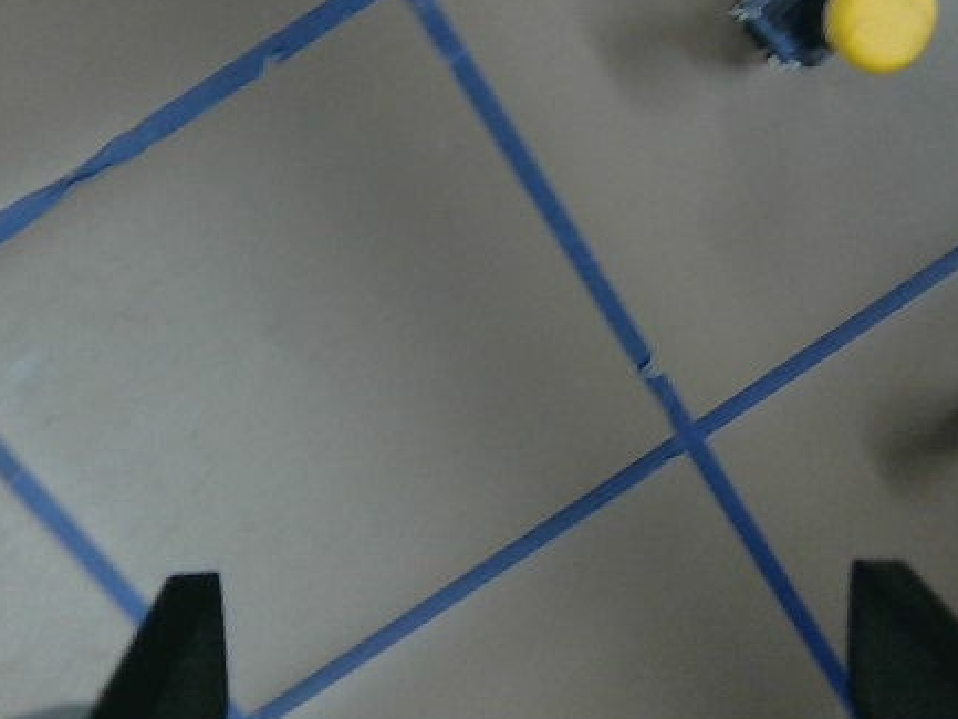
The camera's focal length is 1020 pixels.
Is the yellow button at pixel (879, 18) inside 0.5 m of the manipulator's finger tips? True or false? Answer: True.
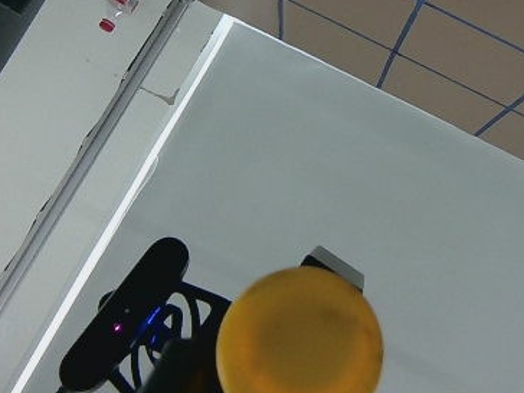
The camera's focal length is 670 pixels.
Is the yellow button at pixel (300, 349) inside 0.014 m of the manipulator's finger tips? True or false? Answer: False.
